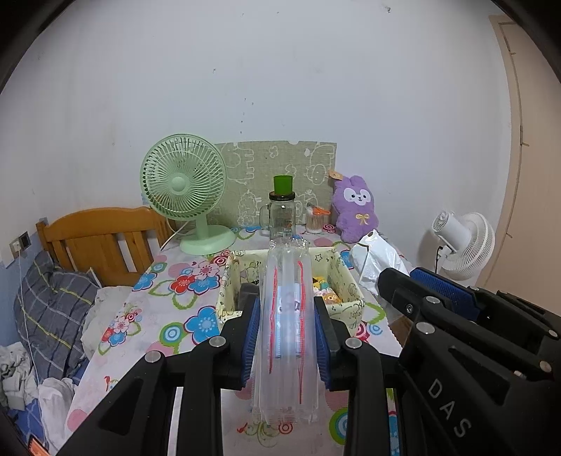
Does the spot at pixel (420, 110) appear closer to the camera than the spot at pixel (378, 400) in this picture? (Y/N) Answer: N
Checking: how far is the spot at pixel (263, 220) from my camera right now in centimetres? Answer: 73.0 centimeters
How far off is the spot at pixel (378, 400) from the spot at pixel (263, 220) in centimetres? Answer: 70.3 centimeters
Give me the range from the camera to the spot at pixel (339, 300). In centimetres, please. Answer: 32.7 centimeters
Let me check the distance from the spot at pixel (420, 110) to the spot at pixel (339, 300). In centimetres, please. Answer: 76.3 centimeters
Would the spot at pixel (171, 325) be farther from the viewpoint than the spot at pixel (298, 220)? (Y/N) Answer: N
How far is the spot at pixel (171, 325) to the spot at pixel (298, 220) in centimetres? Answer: 52.8 centimeters
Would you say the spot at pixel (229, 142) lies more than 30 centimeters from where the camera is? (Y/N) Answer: Y
